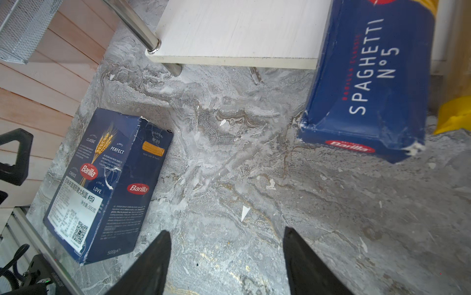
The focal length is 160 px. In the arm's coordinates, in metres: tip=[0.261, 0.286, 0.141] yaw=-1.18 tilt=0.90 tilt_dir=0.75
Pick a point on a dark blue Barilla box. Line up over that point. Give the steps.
Dark blue Barilla box: at (365, 114)
Spot straight below the gripper: (268, 224)
Error right in the image ≈ 0.087 m
Error up in the image ≈ 0.070 m
Image right, in the arm's axes = (cos(yaw), sin(yaw)) = (cos(-1.18), sin(-1.18)) = (0.381, -0.925)
Image up, in the arm's axes = (-sin(yaw), cos(yaw)) = (0.925, 0.381)
Move = error right × image right + error up × image up = 0.087 × (0.381, -0.925) + 0.070 × (0.925, 0.381) = (0.098, -0.054) m
New position = tip + move = (0.261, 0.286) + (0.098, -0.054) = (0.359, 0.232) m
Distance to move = √(0.098² + (-0.054)²) = 0.112 m
Lined up before the move (within 0.02 m)? 0.112 ≥ 0.02, so no
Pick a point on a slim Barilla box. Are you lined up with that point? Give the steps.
Slim Barilla box: at (95, 213)
Spot straight below the gripper: (268, 224)
Error right in the image ≈ -0.215 m
Error up in the image ≈ 0.011 m
Image right, in the arm's axes = (cos(yaw), sin(yaw)) = (cos(-1.18), sin(-1.18)) = (0.381, -0.925)
Image up, in the arm's axes = (-sin(yaw), cos(yaw)) = (0.925, 0.381)
Move = error right × image right + error up × image up = -0.215 × (0.381, -0.925) + 0.011 × (0.925, 0.381) = (-0.072, 0.203) m
New position = tip + move = (0.261, 0.286) + (-0.072, 0.203) = (0.189, 0.489) m
Distance to move = √((-0.072)² + 0.203²) = 0.215 m
Lined up (within 0.02 m)? 0.215 ≥ 0.02, so no
